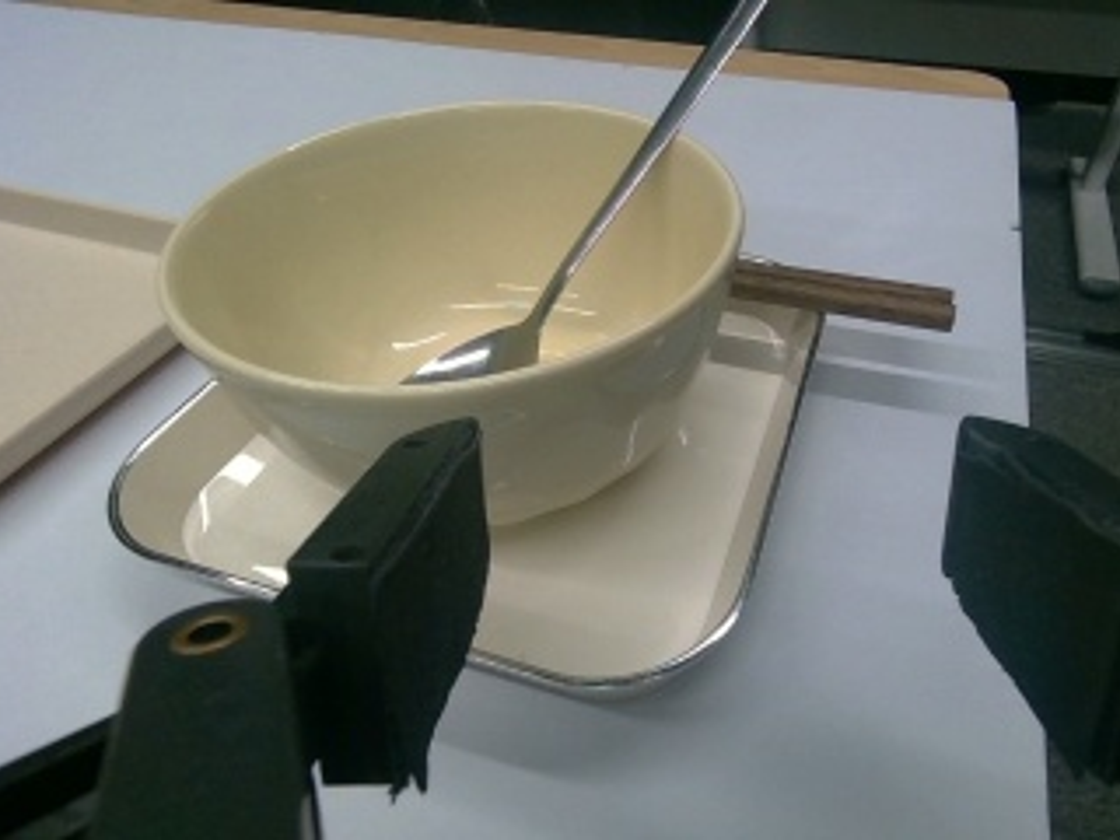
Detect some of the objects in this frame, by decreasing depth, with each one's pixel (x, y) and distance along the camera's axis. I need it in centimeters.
1. brown wooden chopsticks: [922, 306]; 20.9 cm
2. cream bowl: [344, 260]; 20.1 cm
3. metal spoon: [509, 348]; 19.2 cm
4. beige tray: [617, 593]; 17.4 cm

